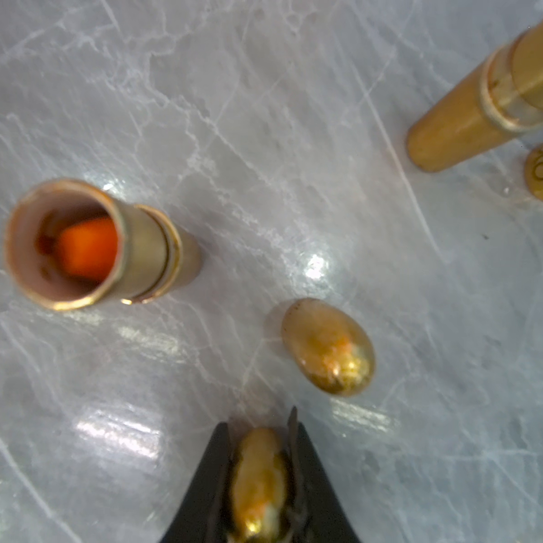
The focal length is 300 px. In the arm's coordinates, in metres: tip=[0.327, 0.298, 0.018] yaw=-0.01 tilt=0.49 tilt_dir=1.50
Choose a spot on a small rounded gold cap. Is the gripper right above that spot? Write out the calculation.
Small rounded gold cap: at (258, 476)
Where the gripper would land: (262, 439)
Gap right in the picture ≈ -0.002 m
Gap up in the picture ≈ 0.000 m
Picture right, in the arm's axes = (cos(yaw), sin(yaw)) = (cos(-0.01), sin(-0.01)) = (1.000, -0.010)
Picture up, in the arm's axes = (-sin(yaw), cos(yaw)) = (0.010, 1.000)
Move = gap right × picture right + gap up × picture up = -0.002 × (1.000, -0.010) + 0.000 × (0.010, 1.000) = (-0.002, 0.000) m
New position = tip + move = (0.327, 0.298) + (-0.002, 0.000) = (0.325, 0.298) m
Distance to move = √((-0.002)² + 0.000²) = 0.002 m
Lined up (within 0.02 m)? 0.002 < 0.02, so yes
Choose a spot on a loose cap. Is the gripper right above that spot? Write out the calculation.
Loose cap: at (327, 348)
Where the gripper would land: (262, 439)
Gap right in the picture ≈ 0.013 m
Gap up in the picture ≈ 0.033 m
Picture right, in the arm's axes = (cos(yaw), sin(yaw)) = (cos(-0.01), sin(-0.01)) = (1.000, -0.010)
Picture up, in the arm's axes = (-sin(yaw), cos(yaw)) = (0.010, 1.000)
Move = gap right × picture right + gap up × picture up = 0.013 × (1.000, -0.010) + 0.033 × (0.010, 1.000) = (0.013, 0.033) m
New position = tip + move = (0.327, 0.298) + (0.013, 0.033) = (0.340, 0.331) m
Distance to move = √(0.013² + 0.033²) = 0.035 m
Lined up (within 0.02 m)? 0.035 ≥ 0.02, so no
